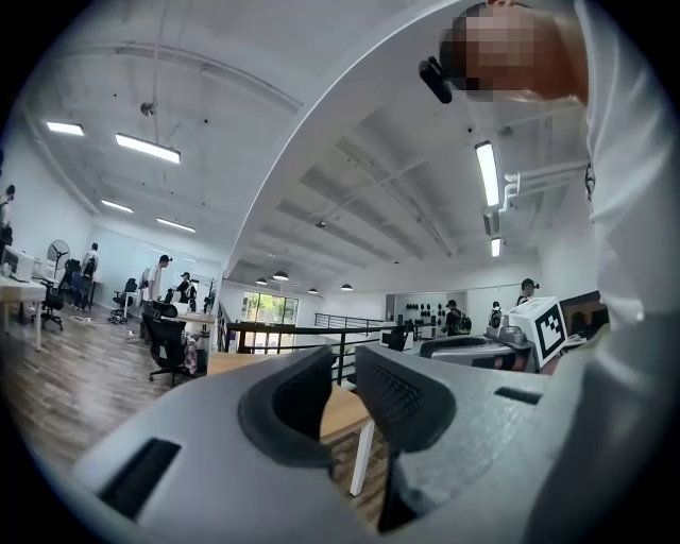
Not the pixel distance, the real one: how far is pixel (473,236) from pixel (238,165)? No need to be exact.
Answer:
6.0 m
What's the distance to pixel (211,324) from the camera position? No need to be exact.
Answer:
2.3 m
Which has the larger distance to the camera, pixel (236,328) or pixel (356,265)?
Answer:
pixel (356,265)
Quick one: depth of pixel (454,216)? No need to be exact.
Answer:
3.2 m
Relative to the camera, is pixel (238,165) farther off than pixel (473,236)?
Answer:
no
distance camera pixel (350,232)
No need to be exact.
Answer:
5.2 m
